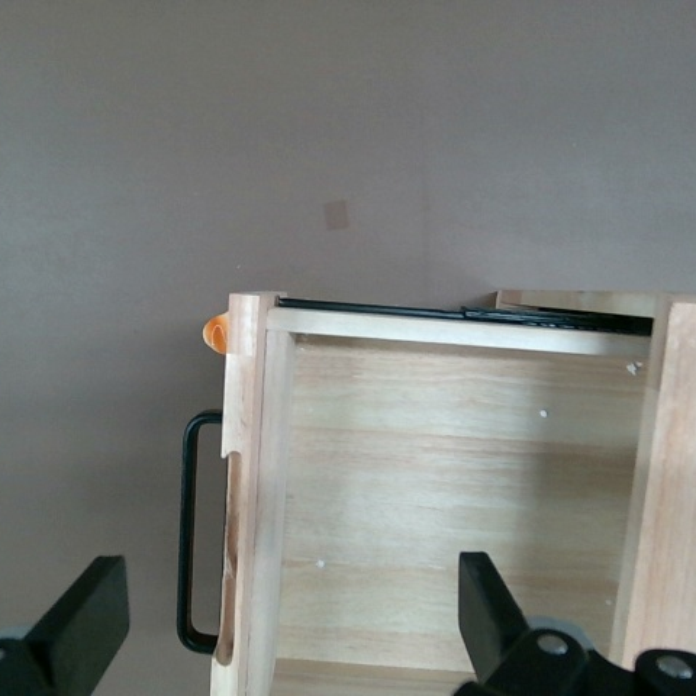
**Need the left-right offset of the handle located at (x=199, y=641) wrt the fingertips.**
0.075 m left

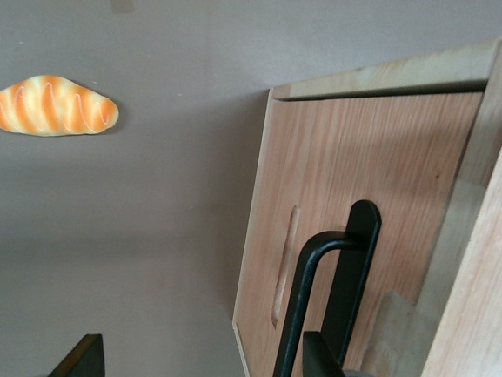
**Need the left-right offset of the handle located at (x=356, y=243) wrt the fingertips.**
0.086 m right

